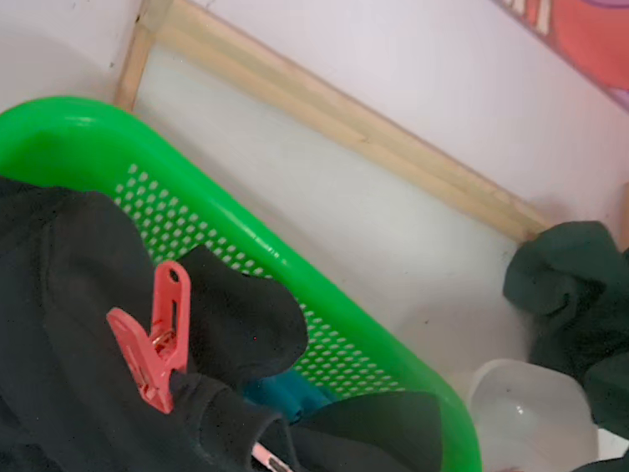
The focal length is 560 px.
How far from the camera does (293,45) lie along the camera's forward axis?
1.671ft

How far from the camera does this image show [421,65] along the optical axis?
0.595 meters

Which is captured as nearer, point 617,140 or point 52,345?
point 52,345

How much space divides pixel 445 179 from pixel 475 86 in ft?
0.454

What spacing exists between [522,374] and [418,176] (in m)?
0.186

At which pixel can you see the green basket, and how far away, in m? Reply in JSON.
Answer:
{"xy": [52, 126], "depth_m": 0.284}

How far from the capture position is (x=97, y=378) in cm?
20.9

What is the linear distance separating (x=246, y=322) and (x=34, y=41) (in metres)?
0.244

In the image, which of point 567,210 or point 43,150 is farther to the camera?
point 567,210

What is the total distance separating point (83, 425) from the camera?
0.685 feet

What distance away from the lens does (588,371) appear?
0.527 meters

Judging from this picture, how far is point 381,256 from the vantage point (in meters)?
0.514

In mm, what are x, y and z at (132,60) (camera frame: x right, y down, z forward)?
(-130, -113, 396)

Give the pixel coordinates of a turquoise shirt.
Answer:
(282,395)

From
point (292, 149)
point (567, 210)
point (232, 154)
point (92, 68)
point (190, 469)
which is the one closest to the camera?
point (190, 469)

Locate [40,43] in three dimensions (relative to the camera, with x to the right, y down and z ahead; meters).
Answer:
(-0.191, -0.124, 0.382)

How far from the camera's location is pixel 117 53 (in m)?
0.412

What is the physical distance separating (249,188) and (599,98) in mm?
500

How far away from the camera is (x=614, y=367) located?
51.3 centimetres
